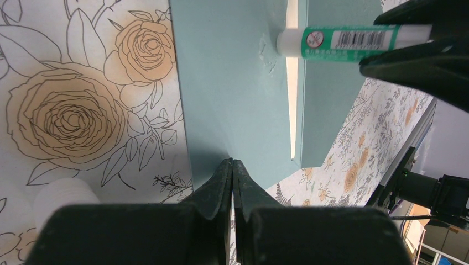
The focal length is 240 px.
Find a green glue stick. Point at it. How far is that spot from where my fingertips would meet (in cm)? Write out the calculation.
Where the fingertips would meet: pixel (232, 165), depth: about 14.9 cm
Green glue stick: pixel (345, 43), depth: about 12.5 cm
Forward = object depth - fingertip depth = 12.5 - 14.9 = -2.4 cm
Right of the fingertips: about 6.1 cm
Down from the fingertips: about -6.7 cm
Straight-line distance = sqrt(forward^2 + right^2 + down^2) = sqrt((-2.4)^2 + 6.1^2 + (-6.7)^2) = 9.4 cm
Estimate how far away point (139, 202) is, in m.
0.118
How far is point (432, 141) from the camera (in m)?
0.720
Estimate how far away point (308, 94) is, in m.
0.200
